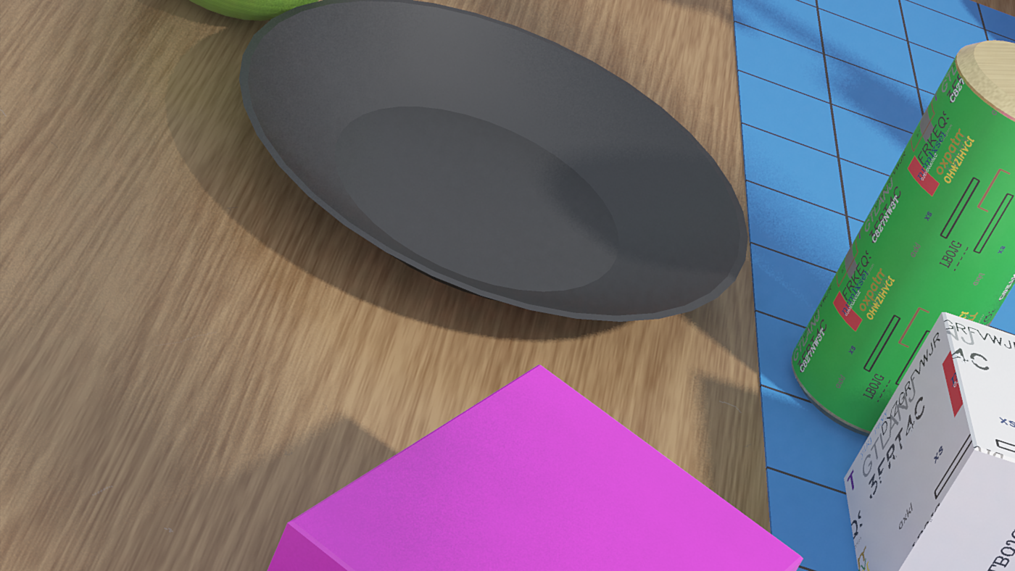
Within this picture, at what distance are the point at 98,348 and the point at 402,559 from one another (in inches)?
6.12

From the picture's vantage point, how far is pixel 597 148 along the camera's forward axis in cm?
86.5

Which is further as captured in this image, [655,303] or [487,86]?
[487,86]

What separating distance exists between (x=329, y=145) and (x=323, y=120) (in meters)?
0.012

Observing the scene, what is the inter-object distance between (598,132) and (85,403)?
0.906 ft

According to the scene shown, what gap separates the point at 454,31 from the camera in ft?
2.867

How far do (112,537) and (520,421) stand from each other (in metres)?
0.113

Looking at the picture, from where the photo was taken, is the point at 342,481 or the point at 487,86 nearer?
the point at 342,481

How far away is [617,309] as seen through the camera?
0.765m

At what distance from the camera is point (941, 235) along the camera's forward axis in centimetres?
74.3

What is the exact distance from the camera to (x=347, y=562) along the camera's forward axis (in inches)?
21.92

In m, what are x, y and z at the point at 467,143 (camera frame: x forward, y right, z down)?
(0.845, -0.014, -0.052)

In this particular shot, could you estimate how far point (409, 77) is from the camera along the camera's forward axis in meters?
0.857

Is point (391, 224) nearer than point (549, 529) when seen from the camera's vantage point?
No

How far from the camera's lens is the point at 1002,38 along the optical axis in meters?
1.117

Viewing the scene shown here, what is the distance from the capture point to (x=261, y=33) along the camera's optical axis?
0.810 metres

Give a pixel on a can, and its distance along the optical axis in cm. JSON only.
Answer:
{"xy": [921, 245], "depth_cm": 74.8}

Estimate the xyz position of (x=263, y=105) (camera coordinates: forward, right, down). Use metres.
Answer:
(0.780, -0.082, -0.060)
